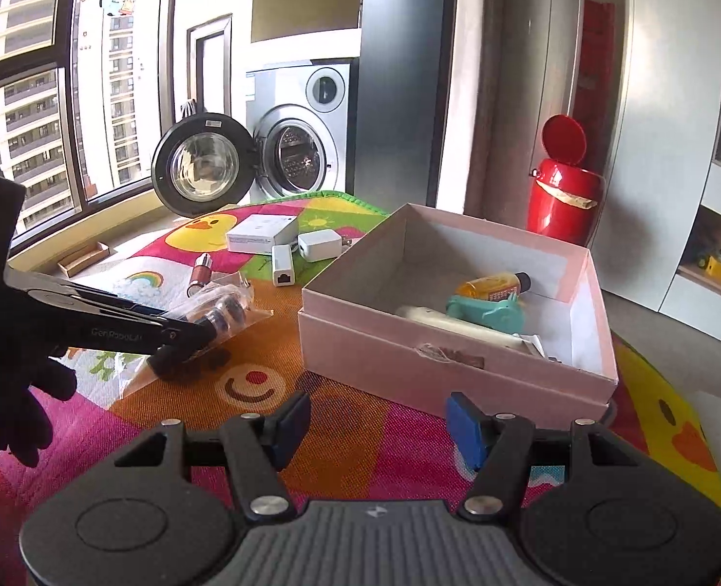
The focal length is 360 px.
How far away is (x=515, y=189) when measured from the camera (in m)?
1.27

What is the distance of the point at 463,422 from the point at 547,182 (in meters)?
1.15

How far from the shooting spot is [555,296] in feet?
1.11

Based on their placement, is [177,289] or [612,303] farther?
[612,303]

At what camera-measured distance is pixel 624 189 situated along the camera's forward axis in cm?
118.1

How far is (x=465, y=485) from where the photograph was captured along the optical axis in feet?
0.59

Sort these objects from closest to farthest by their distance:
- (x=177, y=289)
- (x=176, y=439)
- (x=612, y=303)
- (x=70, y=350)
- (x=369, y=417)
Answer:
(x=176, y=439)
(x=369, y=417)
(x=70, y=350)
(x=177, y=289)
(x=612, y=303)

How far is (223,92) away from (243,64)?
238mm

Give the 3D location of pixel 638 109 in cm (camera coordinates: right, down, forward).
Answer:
(109.7, -76.3, 99.8)

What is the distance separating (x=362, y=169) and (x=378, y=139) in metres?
0.14

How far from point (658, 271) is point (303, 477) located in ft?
5.59

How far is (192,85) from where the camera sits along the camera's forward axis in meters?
1.71

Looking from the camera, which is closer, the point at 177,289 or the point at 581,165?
the point at 177,289

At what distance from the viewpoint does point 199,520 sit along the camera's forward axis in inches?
1.80

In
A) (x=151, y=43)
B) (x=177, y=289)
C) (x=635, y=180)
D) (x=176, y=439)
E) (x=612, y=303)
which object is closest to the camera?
(x=176, y=439)

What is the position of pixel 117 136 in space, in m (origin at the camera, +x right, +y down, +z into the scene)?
(-1.602, -1.045, 1.830)

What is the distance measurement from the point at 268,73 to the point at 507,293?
1512 millimetres

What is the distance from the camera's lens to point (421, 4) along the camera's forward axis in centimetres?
91.8

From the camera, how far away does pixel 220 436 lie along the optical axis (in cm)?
8.2

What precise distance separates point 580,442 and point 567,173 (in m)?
1.16

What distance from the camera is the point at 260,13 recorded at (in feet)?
4.28

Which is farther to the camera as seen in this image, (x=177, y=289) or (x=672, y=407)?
(x=177, y=289)

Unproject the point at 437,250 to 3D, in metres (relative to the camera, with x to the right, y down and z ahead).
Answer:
(0.081, -0.045, 0.374)
